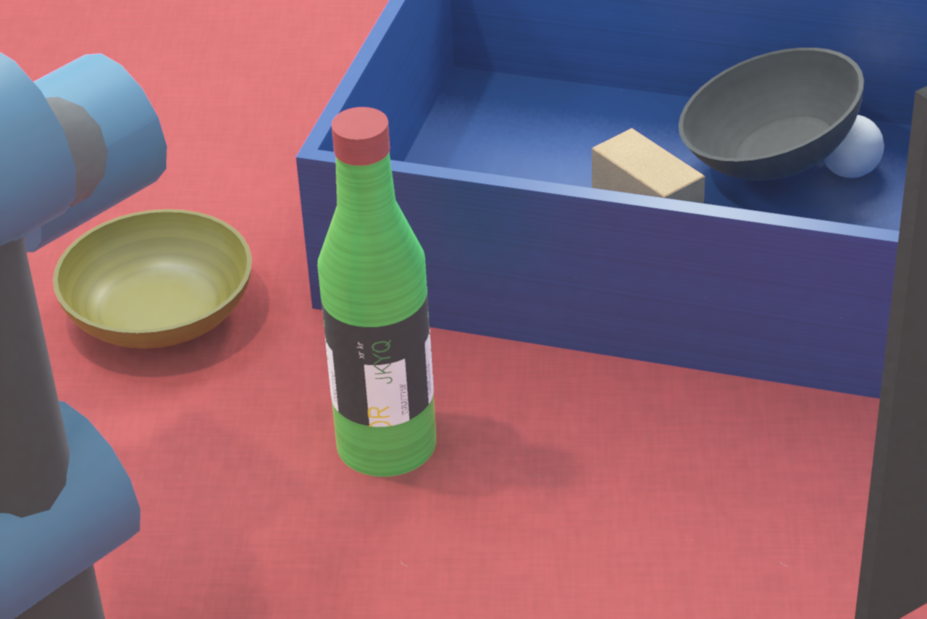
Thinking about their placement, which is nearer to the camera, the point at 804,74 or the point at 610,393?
the point at 610,393

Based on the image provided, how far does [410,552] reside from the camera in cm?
120.4

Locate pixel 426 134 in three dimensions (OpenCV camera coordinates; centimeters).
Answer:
(-2.6, -12.5, 151.7)

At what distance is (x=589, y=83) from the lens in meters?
1.558

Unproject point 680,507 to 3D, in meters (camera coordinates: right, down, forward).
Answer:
(0.125, 0.114, 1.223)

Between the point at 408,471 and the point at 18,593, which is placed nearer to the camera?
the point at 18,593

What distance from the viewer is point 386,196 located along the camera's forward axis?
3.762 ft

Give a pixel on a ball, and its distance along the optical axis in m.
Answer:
(857, 150), 1.428 m

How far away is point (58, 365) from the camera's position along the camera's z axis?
52.80 inches

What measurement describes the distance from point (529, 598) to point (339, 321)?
186 mm

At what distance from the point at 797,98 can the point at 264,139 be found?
14.90 inches

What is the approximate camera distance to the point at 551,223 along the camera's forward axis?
1.275 meters

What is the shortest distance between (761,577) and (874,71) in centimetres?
45.4

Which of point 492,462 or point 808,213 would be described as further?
point 808,213

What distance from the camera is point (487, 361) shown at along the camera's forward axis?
1.328m

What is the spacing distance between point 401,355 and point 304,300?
0.654ft

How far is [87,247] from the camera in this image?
4.553 feet

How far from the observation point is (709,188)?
145.4cm
